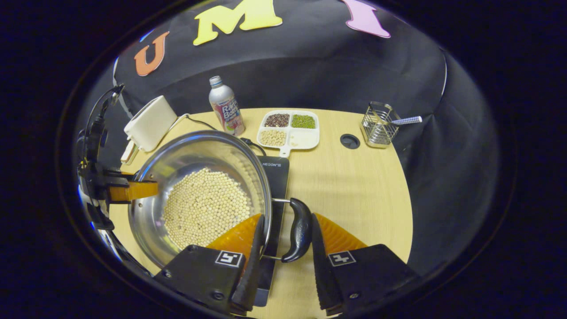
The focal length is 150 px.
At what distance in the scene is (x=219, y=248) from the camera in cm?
7.7

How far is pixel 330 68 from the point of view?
0.38m

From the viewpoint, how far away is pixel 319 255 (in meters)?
0.07

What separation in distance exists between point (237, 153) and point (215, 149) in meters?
0.05

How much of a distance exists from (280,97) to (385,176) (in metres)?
0.49

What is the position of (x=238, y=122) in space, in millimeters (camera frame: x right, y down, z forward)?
(-128, -126, 362)

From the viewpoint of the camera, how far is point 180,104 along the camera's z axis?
0.54 metres

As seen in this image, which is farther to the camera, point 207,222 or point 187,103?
point 187,103

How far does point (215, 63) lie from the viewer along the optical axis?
0.37 metres

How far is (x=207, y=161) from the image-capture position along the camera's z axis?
237 millimetres

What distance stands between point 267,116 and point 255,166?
30.4 centimetres

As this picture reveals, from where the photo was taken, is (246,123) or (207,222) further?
(246,123)

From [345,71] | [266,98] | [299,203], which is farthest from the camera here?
[266,98]

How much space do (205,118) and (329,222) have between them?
58.0 cm

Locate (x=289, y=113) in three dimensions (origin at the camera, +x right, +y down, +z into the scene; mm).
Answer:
(12, -174, 416)

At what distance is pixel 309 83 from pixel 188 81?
1.738 ft

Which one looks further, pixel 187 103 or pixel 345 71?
pixel 187 103

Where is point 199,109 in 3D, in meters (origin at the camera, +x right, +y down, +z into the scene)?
(-0.432, -0.306, 0.580)

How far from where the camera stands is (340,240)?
8.7 centimetres

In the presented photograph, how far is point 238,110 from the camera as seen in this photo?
34.2 cm

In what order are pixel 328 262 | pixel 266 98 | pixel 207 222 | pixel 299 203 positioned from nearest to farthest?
pixel 328 262 < pixel 299 203 < pixel 207 222 < pixel 266 98

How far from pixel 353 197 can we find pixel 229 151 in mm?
242

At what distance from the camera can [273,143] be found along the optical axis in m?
0.34
